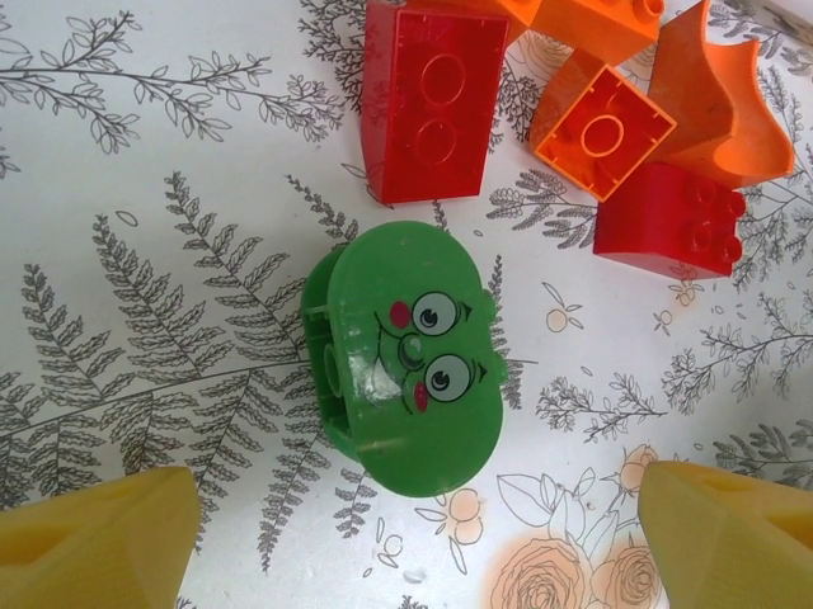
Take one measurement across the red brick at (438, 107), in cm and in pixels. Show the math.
True size ≈ 3.6 cm
Opposite edges: (362, 100), (493, 113)
Size in the image = √((493 − 362)² + (113 − 100)²) = 132 px
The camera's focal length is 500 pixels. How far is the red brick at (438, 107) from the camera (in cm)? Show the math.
Depth = focal length × true size ÷ size in the image = 500 × 3.6 ÷ 132 = 13.6 cm
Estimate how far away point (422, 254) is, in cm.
11.4
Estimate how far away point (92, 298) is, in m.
0.115
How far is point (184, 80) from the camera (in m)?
0.125
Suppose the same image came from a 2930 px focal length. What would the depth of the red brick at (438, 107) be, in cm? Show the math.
Depth = focal length × true size ÷ size in the image = 2930 × 3.6 ÷ 132 = 79.9 cm
